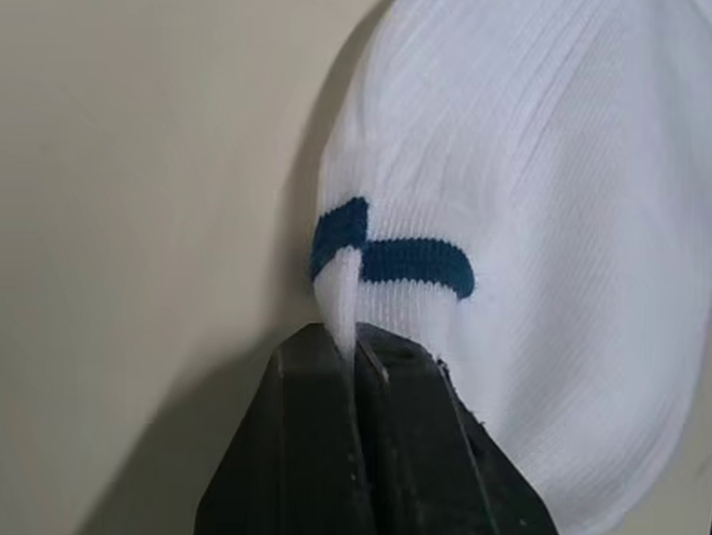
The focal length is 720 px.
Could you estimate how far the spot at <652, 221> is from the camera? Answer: About 0.138 m.
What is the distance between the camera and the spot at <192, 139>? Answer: About 0.098 m.
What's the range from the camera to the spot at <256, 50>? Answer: About 0.108 m.
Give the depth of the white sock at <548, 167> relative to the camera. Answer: About 0.127 m.
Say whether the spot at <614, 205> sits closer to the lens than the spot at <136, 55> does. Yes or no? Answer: No.
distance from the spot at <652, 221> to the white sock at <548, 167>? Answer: About 0.025 m.
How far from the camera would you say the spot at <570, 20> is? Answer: About 0.143 m.
